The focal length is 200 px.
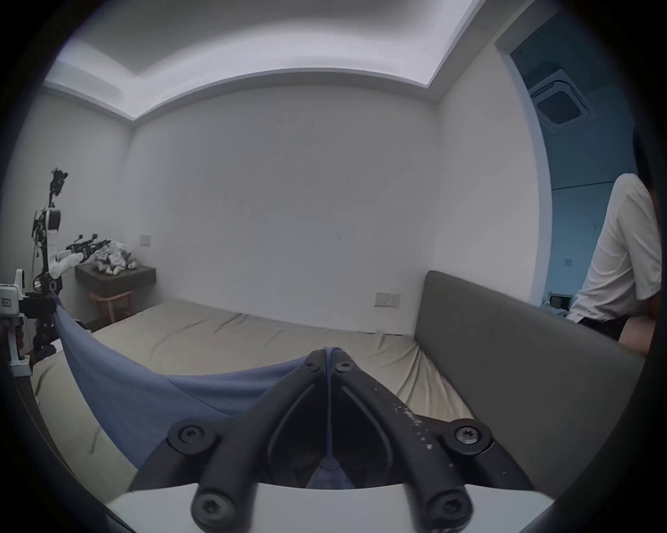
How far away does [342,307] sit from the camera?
4.351 ft

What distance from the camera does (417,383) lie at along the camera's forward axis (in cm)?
78.7

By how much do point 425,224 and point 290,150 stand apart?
1054mm

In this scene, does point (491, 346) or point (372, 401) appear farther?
point (491, 346)

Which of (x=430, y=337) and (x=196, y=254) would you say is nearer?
(x=430, y=337)

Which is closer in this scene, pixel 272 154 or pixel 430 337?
pixel 430 337

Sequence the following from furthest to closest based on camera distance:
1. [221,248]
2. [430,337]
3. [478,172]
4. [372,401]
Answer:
[221,248] → [430,337] → [478,172] → [372,401]

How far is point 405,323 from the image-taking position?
52.70 inches

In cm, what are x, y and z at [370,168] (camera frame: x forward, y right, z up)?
(119.6, 24.2, 65.4)

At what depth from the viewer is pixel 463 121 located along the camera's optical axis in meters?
0.80

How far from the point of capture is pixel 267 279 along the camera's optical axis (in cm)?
130.6

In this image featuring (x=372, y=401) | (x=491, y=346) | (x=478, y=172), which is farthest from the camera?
(x=478, y=172)

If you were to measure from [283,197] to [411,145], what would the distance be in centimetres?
96.9

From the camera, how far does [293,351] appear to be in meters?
1.00

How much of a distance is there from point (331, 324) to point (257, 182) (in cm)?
111.8

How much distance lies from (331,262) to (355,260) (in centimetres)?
15.7

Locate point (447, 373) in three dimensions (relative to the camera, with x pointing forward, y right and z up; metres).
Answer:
(0.796, 0.573, -0.536)

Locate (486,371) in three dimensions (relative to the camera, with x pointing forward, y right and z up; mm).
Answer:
(533, 581, -398)

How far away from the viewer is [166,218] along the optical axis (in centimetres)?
124.8

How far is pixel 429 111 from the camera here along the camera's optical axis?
1.10 metres

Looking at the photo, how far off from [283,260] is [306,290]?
0.25m

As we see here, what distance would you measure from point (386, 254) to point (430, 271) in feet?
1.06

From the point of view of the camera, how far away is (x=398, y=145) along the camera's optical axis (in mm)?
1164
